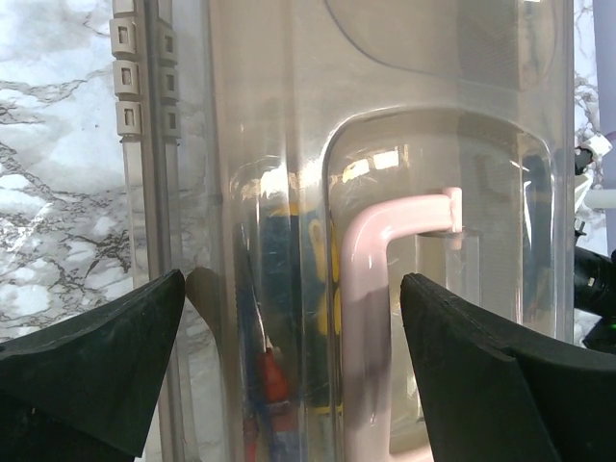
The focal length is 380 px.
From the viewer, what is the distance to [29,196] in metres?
0.26

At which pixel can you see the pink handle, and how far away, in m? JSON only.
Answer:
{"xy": [371, 319], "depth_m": 0.130}

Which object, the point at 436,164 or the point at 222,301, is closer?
the point at 222,301

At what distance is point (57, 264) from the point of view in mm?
266

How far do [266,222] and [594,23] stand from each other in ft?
2.46

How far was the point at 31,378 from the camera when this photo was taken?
6.6 cm

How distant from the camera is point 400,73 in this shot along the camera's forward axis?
0.15m

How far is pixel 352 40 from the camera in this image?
0.14 m

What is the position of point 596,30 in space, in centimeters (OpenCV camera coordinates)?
(46.3, -33.3, 60.5)

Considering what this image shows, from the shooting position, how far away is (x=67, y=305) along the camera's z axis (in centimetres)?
27.0

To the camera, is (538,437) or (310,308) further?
(310,308)

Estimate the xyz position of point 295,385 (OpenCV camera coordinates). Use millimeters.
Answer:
(-5, 51, 129)

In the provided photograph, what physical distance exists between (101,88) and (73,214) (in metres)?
0.10

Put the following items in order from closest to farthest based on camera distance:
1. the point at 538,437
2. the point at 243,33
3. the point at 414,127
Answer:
the point at 538,437 < the point at 243,33 < the point at 414,127

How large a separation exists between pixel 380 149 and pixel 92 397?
0.12 metres

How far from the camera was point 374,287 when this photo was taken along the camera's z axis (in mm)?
131

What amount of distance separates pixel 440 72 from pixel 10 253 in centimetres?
28.7

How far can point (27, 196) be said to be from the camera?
25.6cm
